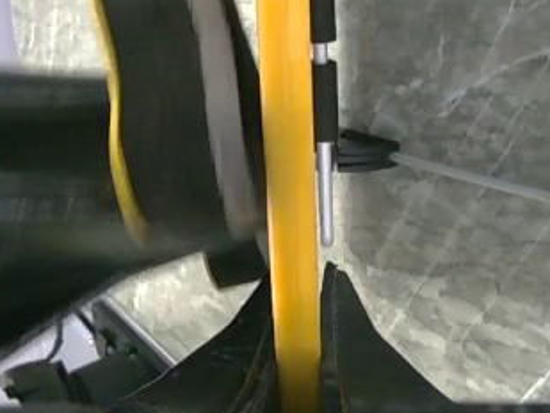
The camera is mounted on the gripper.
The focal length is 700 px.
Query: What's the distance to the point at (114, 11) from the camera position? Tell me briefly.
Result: Estimated at 8.9 cm.
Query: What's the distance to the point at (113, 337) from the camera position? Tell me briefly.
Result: Estimated at 70.8 cm.
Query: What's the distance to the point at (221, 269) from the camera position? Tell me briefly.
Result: Estimated at 13.2 cm.
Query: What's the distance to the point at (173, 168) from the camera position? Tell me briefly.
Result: Estimated at 9.6 cm.
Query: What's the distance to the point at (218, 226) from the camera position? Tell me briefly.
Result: Estimated at 10.6 cm.
